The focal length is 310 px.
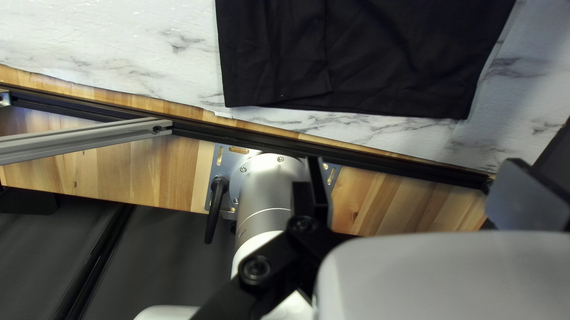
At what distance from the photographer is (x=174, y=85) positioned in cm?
39.1

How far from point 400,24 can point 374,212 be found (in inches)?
11.37

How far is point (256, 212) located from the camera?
1.150 feet

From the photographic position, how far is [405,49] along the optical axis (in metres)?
0.382

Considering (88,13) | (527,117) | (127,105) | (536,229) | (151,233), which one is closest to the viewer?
(536,229)

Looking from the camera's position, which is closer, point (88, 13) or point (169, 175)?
point (88, 13)

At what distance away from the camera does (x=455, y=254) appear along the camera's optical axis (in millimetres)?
74

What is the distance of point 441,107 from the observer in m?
0.420

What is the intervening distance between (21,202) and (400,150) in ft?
2.644

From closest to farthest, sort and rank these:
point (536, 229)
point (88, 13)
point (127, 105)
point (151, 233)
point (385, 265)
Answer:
1. point (385, 265)
2. point (536, 229)
3. point (88, 13)
4. point (127, 105)
5. point (151, 233)

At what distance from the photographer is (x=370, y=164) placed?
453mm

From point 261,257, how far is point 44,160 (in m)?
0.468

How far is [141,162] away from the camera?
17.66 inches

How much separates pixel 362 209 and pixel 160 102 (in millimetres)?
347

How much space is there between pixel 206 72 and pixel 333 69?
0.514ft

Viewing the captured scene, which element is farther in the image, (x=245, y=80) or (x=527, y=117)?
(x=527, y=117)

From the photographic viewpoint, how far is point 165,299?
2.360 feet

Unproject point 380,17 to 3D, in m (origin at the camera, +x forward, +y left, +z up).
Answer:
(0.362, -0.121, 0.168)

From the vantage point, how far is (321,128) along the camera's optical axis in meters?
0.430

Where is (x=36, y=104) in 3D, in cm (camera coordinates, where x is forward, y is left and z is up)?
(38.1, 29.2, 7.0)

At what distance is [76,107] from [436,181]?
1.668 feet

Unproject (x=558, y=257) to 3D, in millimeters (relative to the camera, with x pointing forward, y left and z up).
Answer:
(72, -65, -22)
